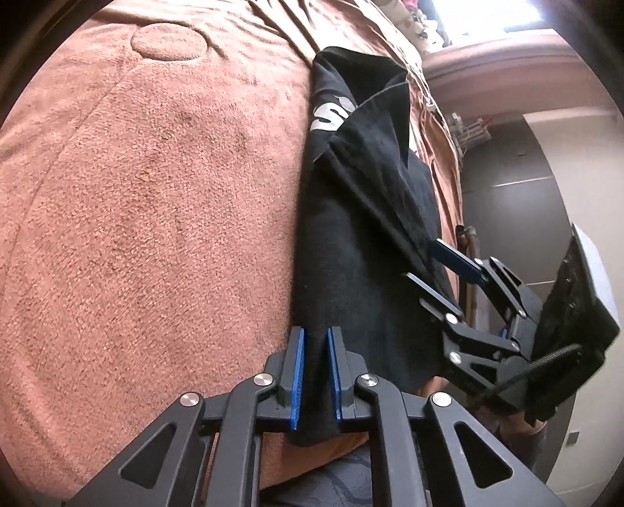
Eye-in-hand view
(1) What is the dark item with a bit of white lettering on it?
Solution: A folded piece of black cloth, probably a garment
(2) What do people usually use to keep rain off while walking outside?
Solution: An umbrella
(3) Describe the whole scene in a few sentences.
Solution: A wide-angle view looks down on a soft, pinkish-brown fabric surface with a folded black cloth lying near its edge. A black gripper with blue-edged jaws reaches in from the bottom, and a second similar gripper comes in from the right. Behind them are a light-coloured floor and some dark panels.
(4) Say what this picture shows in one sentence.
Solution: Two black grippers are positioned around a folded black cloth on a pinkish-brown blanket.
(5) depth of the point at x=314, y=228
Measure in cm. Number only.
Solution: 15
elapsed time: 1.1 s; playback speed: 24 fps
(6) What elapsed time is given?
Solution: 1.1 s
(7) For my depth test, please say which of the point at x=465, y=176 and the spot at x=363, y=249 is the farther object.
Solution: point at x=465, y=176
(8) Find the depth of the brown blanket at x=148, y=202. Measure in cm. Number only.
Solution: 9
